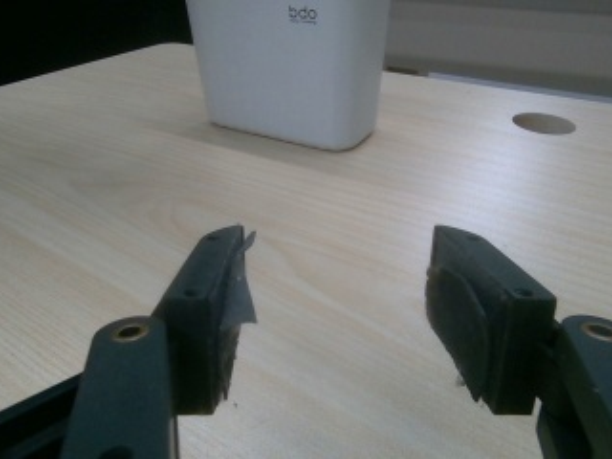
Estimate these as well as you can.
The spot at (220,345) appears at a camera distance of 7.6 cm.
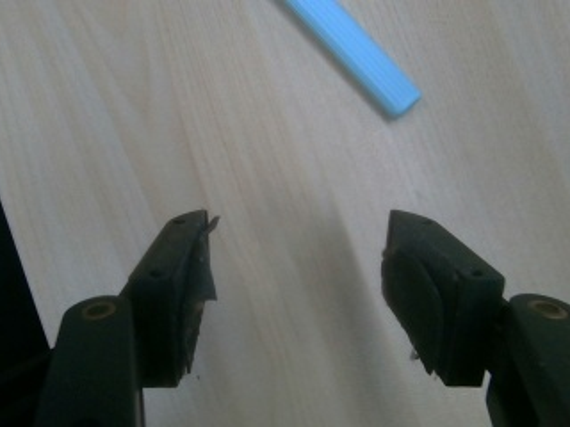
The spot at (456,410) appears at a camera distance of 13.8 cm.
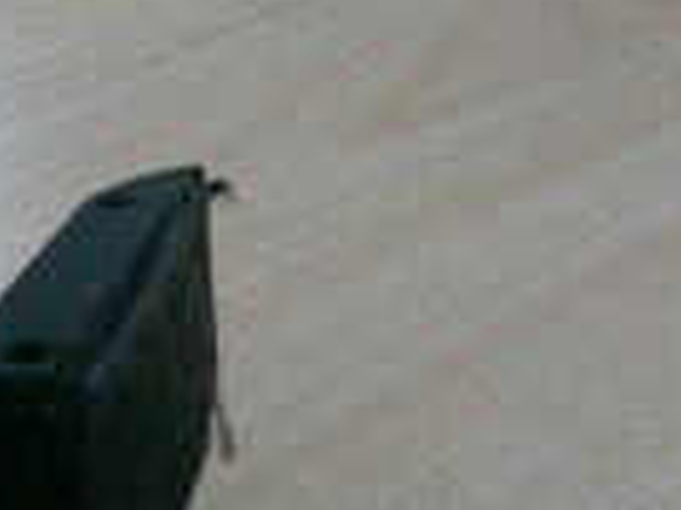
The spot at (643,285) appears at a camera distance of 17.4 cm.
